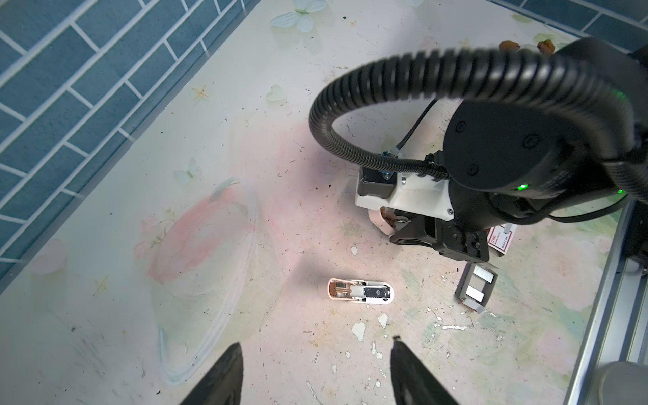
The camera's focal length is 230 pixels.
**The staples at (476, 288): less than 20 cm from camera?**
no

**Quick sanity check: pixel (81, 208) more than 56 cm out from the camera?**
no

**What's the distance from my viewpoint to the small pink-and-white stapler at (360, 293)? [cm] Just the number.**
29.8

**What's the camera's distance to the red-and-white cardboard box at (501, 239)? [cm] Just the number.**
31.5

